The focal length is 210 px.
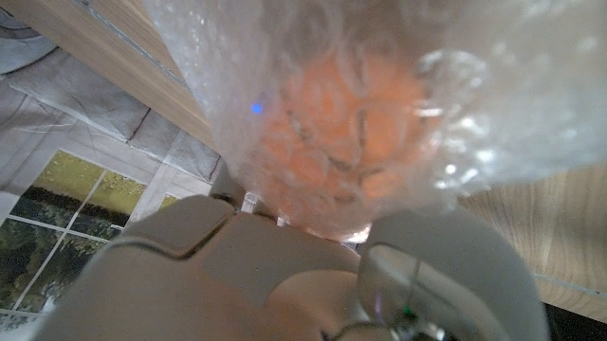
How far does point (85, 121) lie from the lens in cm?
42.7

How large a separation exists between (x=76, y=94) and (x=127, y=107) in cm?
7.8

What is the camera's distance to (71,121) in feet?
1.368

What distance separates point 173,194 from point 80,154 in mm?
176

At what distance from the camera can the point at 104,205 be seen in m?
0.438

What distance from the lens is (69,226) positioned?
40.6cm

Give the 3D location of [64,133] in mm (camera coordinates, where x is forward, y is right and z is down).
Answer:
(411, -475, -81)

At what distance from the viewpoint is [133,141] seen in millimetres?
470

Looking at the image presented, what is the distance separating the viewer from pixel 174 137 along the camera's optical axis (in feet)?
1.674

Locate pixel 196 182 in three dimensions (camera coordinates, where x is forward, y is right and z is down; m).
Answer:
(0.538, -0.282, 0.010)

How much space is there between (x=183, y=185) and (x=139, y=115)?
0.561 ft

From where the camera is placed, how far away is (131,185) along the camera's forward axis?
1.523ft

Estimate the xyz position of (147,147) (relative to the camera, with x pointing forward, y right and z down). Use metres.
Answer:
(0.484, -0.367, -0.065)

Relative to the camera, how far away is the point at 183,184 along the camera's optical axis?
52.1cm

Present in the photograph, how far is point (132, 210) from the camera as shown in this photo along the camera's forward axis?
1.516ft
